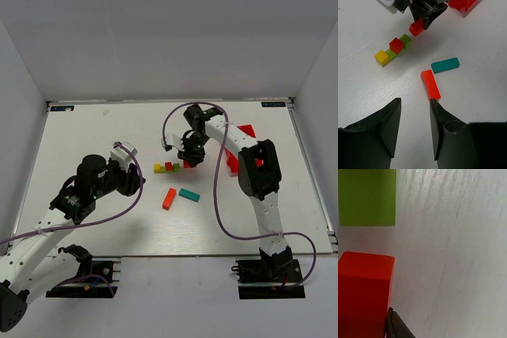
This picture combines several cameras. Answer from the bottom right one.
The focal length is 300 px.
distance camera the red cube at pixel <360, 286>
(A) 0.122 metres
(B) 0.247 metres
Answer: (A) 0.122 metres
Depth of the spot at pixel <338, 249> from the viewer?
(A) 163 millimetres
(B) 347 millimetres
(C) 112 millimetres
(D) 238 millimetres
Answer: (A) 163 millimetres
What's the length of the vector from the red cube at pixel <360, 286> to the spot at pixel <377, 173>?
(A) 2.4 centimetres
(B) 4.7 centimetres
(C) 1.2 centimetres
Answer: (B) 4.7 centimetres
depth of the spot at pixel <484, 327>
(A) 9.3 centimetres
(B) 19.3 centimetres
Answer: (B) 19.3 centimetres
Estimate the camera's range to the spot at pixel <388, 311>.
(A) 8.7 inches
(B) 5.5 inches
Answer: (B) 5.5 inches
